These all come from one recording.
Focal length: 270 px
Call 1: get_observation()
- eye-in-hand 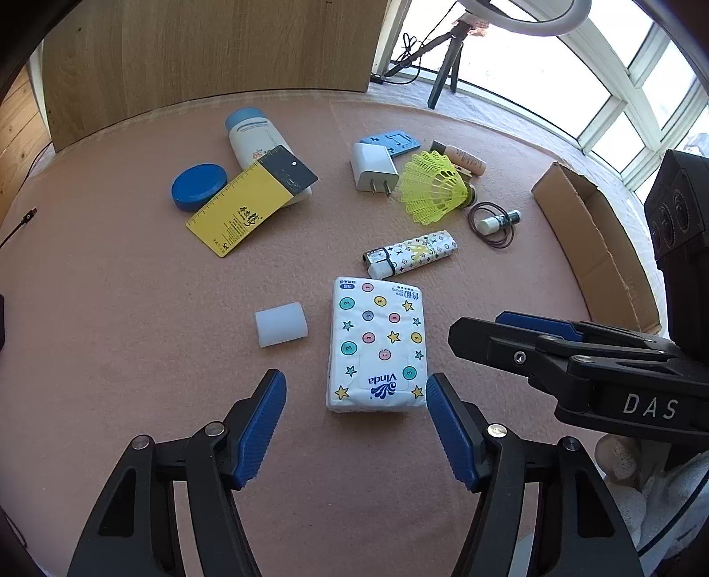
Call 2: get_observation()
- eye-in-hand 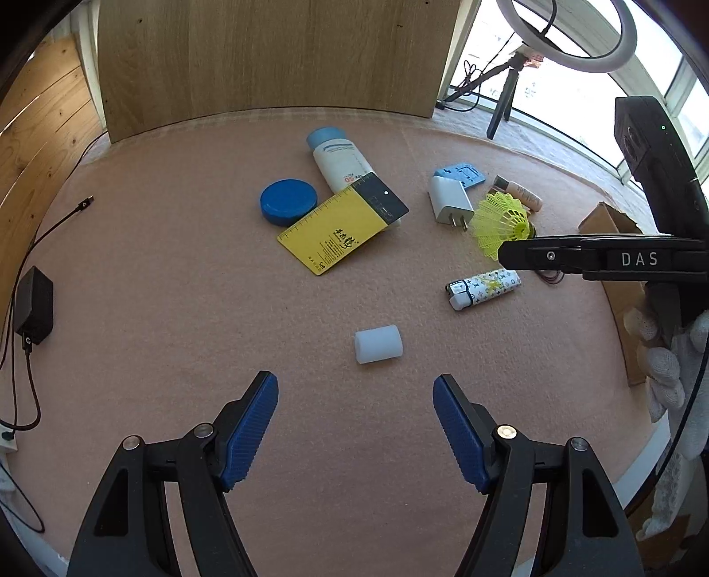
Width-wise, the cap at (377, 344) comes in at 21 mm.
